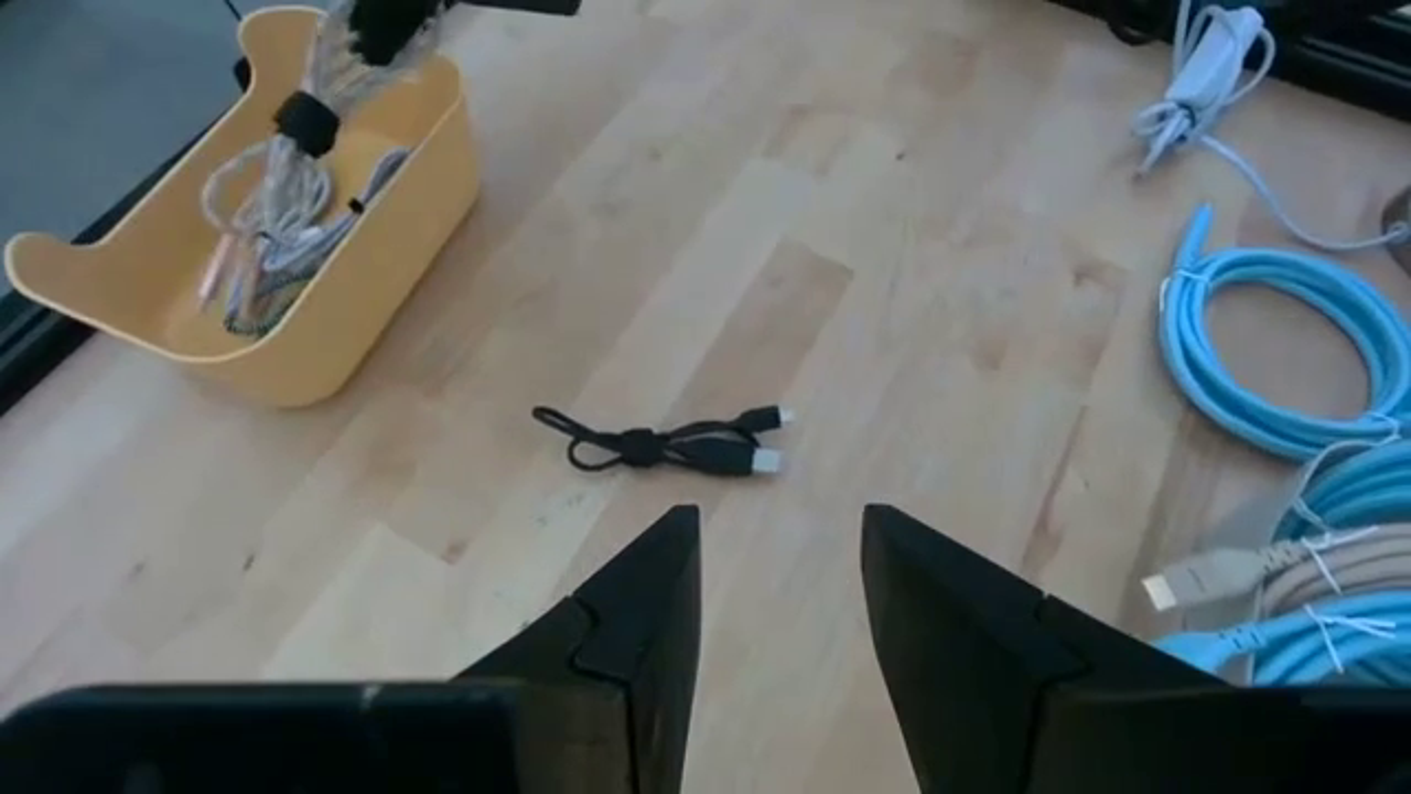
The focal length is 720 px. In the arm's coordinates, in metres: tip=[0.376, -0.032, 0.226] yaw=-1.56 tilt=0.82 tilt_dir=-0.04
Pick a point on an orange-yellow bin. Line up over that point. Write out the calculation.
Orange-yellow bin: at (120, 283)
Going straight down, the gripper lands at: (707, 681)
Error right in the picture ≈ -0.303 m
Error up in the picture ≈ 0.184 m
Picture right, in the arm's axes = (cos(yaw), sin(yaw)) = (cos(-1.56), sin(-1.56)) = (0.011, -1.000)
Picture up, in the arm's axes = (-sin(yaw), cos(yaw)) = (1.000, 0.011)
Move = error right × picture right + error up × picture up = -0.303 × (0.011, -1.000) + 0.184 × (1.000, 0.011) = (0.181, 0.305) m
New position = tip + move = (0.376, -0.032) + (0.181, 0.305) = (0.557, 0.273) m
Length of the move = √(0.181² + 0.305²) = 0.355 m
Lined up already (within 0.02 m)? 0.355 ≥ 0.02, so no
